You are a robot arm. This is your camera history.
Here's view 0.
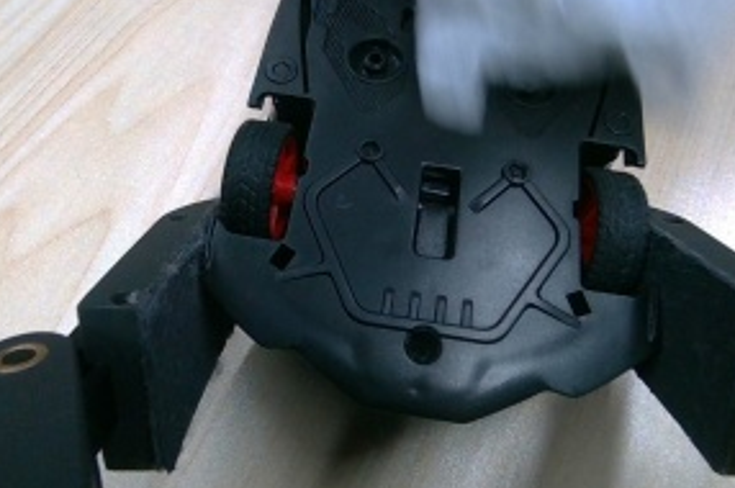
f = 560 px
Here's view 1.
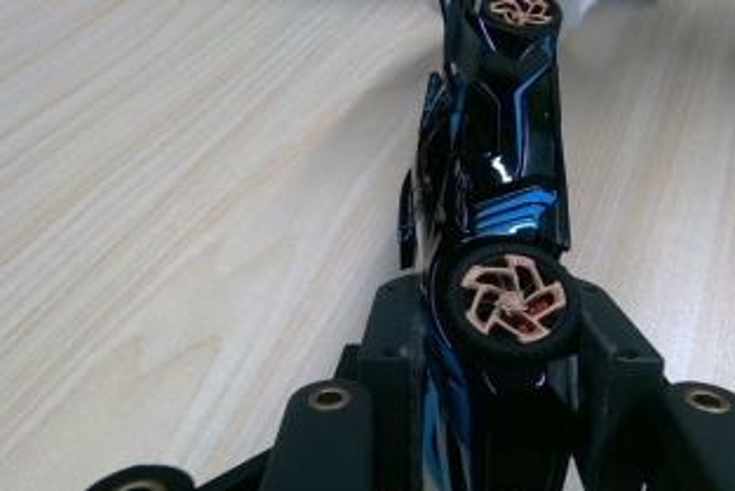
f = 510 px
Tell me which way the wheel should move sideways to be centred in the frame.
left
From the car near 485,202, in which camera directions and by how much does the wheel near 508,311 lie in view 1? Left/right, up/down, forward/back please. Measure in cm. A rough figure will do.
0 cm to the right / 2 cm down / 1 cm back
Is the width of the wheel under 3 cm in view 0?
yes
